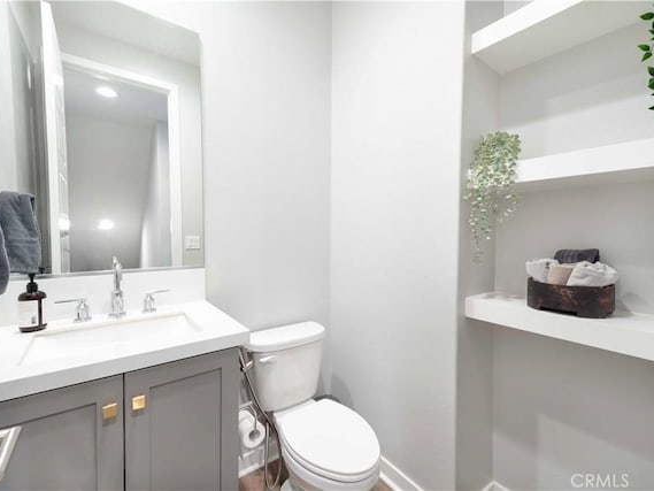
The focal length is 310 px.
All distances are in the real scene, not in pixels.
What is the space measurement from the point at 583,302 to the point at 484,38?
3.29ft

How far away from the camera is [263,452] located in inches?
63.2

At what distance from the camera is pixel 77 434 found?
2.67 ft

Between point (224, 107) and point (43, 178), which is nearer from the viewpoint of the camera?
point (43, 178)

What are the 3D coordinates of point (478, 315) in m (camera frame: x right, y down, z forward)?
(0.59, 0.27, 1.17)

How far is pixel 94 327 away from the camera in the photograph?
113 cm

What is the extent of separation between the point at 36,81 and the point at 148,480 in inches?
53.9

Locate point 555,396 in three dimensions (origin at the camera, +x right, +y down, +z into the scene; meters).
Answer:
(0.91, 0.60, 1.18)

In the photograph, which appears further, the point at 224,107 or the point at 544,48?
the point at 224,107

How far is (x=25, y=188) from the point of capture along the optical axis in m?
1.13

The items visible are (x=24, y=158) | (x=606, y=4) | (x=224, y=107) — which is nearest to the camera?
(x=606, y=4)

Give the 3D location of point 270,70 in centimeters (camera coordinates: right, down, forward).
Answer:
(-28, -88, 156)

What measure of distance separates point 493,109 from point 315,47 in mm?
1018

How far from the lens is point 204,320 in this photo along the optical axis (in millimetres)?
1156

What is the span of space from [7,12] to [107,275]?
93 centimetres

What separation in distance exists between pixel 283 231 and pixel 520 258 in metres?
1.12

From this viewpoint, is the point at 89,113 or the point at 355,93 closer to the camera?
the point at 89,113

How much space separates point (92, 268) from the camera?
1.24 metres

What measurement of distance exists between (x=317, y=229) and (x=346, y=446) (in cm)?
105

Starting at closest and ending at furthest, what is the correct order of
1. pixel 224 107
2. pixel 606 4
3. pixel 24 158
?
pixel 606 4 < pixel 24 158 < pixel 224 107

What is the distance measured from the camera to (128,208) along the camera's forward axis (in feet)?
4.35

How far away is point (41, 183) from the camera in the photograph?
45.6 inches

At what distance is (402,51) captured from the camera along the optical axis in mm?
1368
